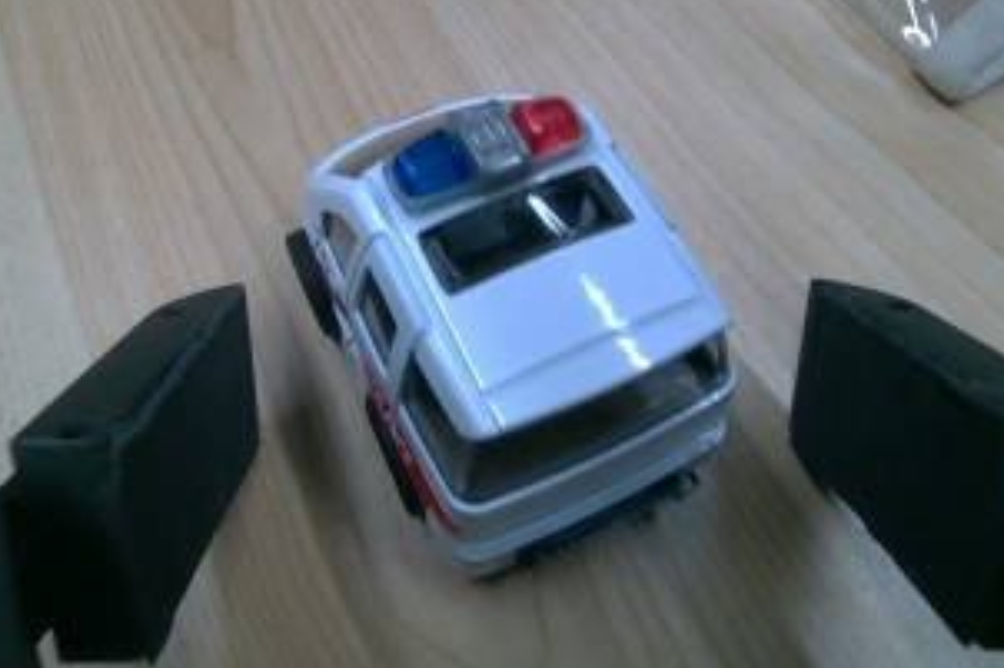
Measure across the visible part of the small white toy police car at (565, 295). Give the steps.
Actual span ≈ 4.3 cm
Endpoints: (368, 389), (680, 241)
Span in the image = √((680 - 368)² + (389 - 241)²) = 345 px
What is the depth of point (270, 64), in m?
0.140
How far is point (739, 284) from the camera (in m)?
0.116
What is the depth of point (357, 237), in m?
0.089
